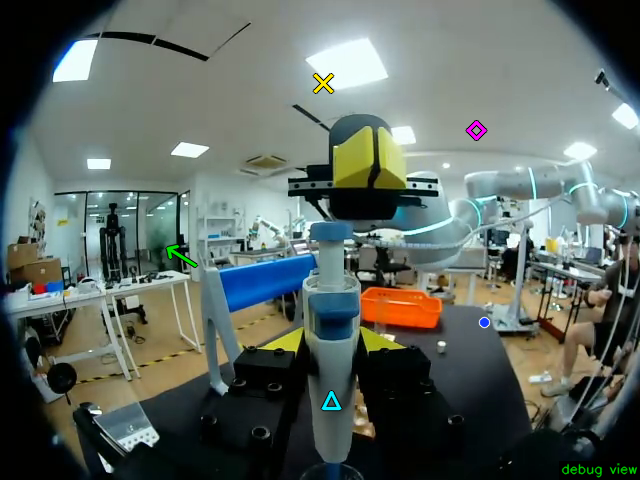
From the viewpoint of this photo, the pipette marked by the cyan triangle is 0.11 m away.
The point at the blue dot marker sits 0.61 m from the camera.
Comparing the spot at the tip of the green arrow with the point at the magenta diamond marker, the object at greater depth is the spot at the tip of the green arrow.
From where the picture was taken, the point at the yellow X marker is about 1.72 m away.
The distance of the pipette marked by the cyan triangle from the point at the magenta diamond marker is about 3.65 m.
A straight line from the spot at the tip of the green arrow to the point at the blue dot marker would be 6.33 m long.
